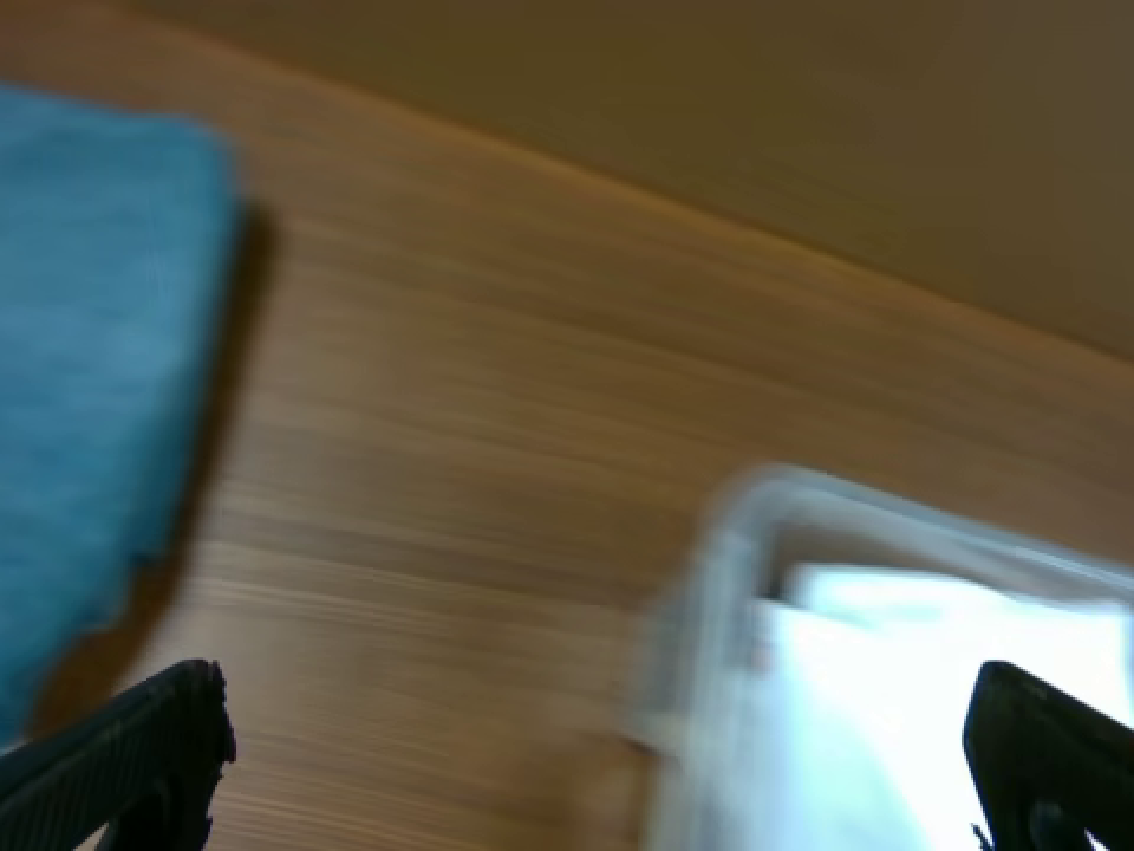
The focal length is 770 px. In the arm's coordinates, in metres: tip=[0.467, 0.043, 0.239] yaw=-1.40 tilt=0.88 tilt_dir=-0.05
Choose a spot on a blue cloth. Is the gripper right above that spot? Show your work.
Blue cloth: pixel (41, 209)
Spot straight below the gripper: (446, 729)
Gap right in the picture ≈ -0.179 m
Gap up in the picture ≈ 0.189 m
Picture right, in the arm's axes = (cos(yaw), sin(yaw)) = (cos(-1.40), sin(-1.40)) = (0.170, -0.985)
Picture up, in the arm's axes = (-sin(yaw), cos(yaw)) = (0.985, 0.170)
Move = gap right × picture right + gap up × picture up = -0.179 × (0.170, -0.985) + 0.189 × (0.985, 0.170) = (0.156, 0.208) m
Target = tip + move = (0.467, 0.043) + (0.156, 0.208) = (0.623, 0.251) m
Distance to move = √(0.156² + 0.208²) = 0.260 m
Lined up (within 0.02 m)? 0.260 ≥ 0.02, so no
